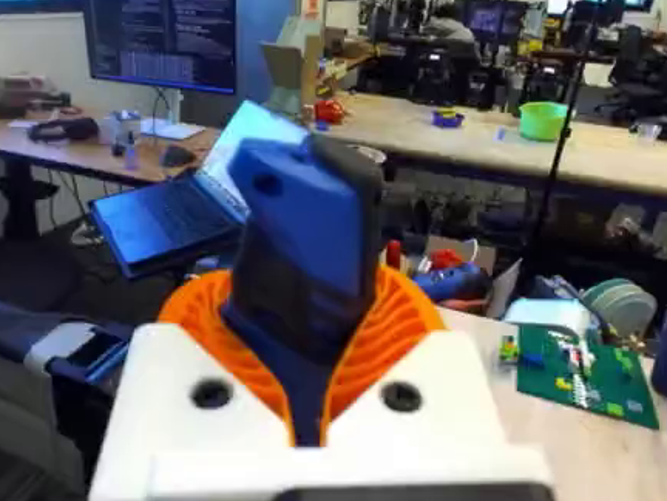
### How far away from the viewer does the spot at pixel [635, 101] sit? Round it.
The camera depth at the spot at pixel [635, 101] is 19 feet.

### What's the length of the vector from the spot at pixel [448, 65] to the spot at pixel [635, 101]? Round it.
distance from the spot at pixel [448, 65] to the spot at pixel [635, 101] is roughly 13 feet

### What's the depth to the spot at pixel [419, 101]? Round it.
The distance from the camera to the spot at pixel [419, 101] comes out to 9 feet.

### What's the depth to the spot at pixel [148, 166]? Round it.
The z-distance from the camera to the spot at pixel [148, 166] is 6 feet.

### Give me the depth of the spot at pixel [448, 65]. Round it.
The spot at pixel [448, 65] has a depth from the camera of 9 feet.

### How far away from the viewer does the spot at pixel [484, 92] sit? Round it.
The depth of the spot at pixel [484, 92] is 15 feet.

